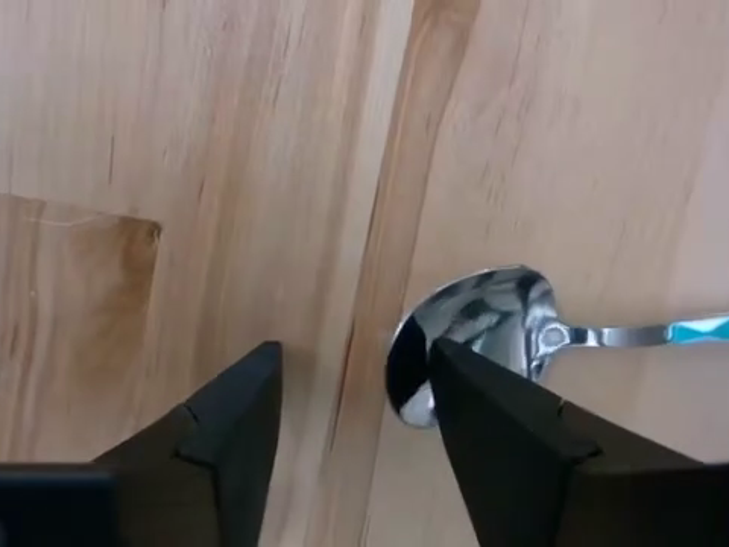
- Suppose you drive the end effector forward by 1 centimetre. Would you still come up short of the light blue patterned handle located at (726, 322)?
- yes
